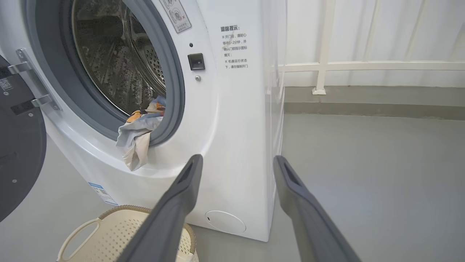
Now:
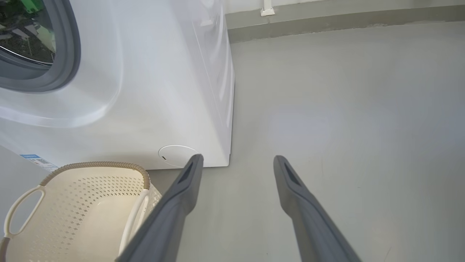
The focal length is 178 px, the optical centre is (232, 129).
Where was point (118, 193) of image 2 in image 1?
hidden
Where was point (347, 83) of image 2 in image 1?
[401, 177]
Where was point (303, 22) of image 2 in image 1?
[354, 105]
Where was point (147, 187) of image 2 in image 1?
[193, 251]
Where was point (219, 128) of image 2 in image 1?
[270, 207]
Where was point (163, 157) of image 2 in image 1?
[208, 218]
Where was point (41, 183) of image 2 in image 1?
[100, 216]
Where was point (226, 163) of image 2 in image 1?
[266, 239]
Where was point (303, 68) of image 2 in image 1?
[353, 151]
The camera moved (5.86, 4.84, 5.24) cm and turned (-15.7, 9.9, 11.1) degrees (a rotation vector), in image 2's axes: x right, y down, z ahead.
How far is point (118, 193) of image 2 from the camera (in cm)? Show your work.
In image 1: hidden, so can't triangulate
Depth ≈ 46.5 cm
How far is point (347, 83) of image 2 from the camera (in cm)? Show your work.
In image 1: (401, 177)
Lens distortion: too large to triangulate
Depth ≈ 60.0 cm
